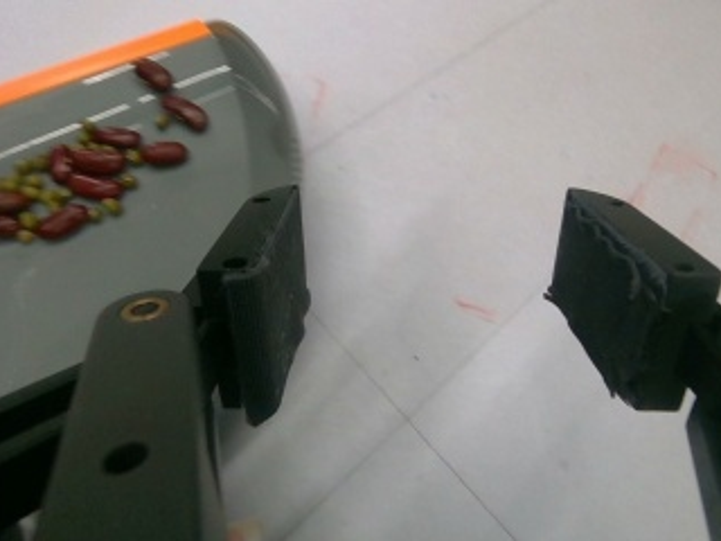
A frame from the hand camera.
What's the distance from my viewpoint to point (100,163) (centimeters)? That's 16.9 cm.
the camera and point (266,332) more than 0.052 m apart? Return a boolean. true
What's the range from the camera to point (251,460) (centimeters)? I'd say 13.3 cm.
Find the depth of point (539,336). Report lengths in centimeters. The camera is 14.9 cm from point (539,336).
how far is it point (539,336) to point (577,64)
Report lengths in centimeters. About 12.5 cm, straight-line.
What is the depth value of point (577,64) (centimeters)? Close to 20.0 cm.
